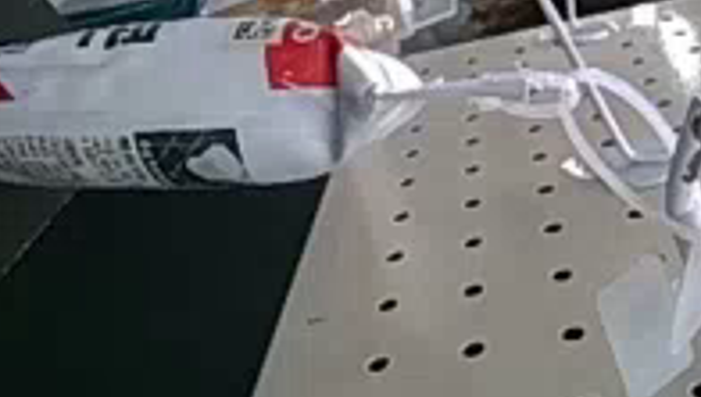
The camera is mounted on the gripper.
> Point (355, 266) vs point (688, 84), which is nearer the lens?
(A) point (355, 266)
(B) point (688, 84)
(A)
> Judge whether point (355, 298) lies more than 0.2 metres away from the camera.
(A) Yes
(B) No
(A)
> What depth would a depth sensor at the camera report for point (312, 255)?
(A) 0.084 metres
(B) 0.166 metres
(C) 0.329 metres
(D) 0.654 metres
(C)
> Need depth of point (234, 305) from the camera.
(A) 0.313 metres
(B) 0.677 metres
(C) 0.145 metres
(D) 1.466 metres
(A)
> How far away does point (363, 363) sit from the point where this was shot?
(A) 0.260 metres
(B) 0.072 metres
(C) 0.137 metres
(A)
